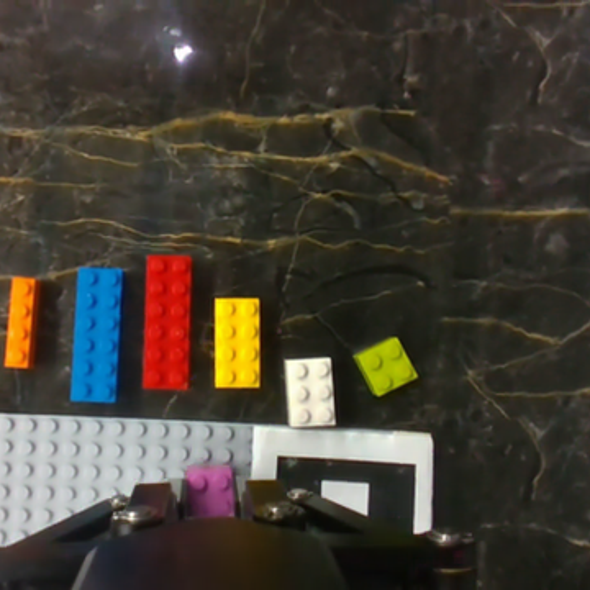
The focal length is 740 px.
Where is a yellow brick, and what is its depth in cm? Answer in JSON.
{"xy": [236, 336], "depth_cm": 26.6}
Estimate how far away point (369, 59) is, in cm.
28.1
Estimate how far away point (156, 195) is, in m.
0.277
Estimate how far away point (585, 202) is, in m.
0.278
